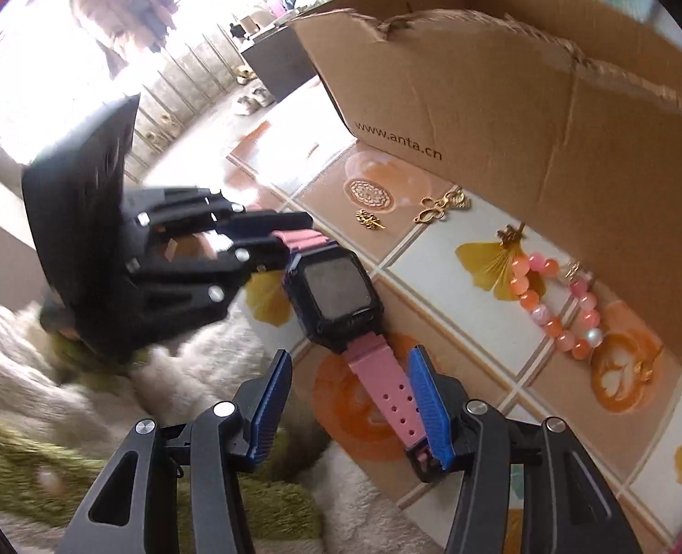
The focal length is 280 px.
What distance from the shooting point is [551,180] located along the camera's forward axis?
0.285 ft

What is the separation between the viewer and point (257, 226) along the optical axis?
16.7 cm

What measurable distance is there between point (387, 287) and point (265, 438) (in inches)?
4.02

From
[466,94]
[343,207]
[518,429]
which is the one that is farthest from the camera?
[343,207]

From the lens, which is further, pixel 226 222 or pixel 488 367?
pixel 226 222

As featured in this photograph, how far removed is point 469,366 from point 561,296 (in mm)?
62

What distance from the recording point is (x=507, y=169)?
107mm

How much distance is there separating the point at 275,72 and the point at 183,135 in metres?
1.192

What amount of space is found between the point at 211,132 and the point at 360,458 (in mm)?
1960

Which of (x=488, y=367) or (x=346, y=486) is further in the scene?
(x=346, y=486)

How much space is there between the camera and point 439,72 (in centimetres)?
8.8

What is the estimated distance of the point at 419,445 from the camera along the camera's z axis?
99mm

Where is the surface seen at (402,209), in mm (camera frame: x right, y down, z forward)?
(38, -42, 168)

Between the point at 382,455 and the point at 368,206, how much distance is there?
0.147 meters

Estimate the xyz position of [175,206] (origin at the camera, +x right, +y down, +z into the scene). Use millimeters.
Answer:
(-105, -46, 153)

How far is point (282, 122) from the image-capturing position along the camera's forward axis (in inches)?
10.72

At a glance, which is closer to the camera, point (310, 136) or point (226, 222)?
point (226, 222)

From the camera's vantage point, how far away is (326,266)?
0.136 meters

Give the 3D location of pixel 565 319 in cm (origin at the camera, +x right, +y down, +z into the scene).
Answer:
(11.2, 2.0, 10.6)

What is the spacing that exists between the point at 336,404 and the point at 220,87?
8.529 feet

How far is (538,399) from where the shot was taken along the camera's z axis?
9.8cm

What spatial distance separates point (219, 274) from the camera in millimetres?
133

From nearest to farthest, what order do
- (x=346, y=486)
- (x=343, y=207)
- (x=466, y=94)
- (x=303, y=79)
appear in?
(x=466, y=94) < (x=346, y=486) < (x=343, y=207) < (x=303, y=79)
